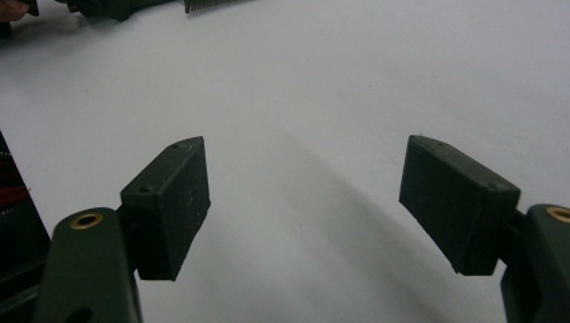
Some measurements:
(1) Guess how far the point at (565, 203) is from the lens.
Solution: That's 0.117 m.
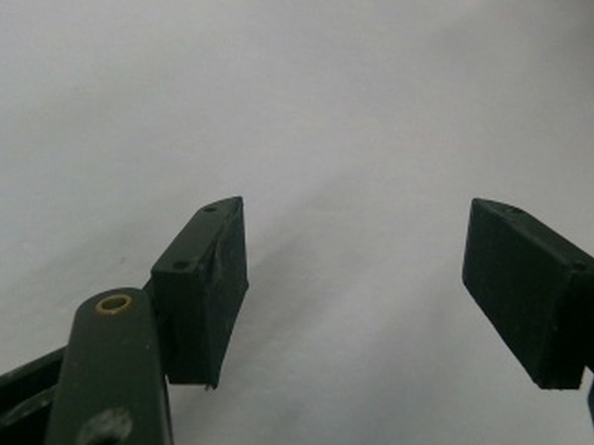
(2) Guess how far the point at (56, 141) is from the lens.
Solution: That's 0.139 m.
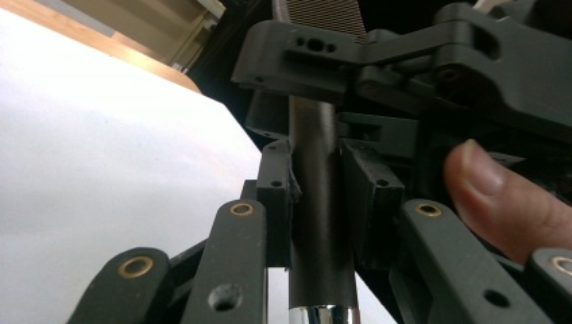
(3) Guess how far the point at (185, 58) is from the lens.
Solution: That's 1.542 m.
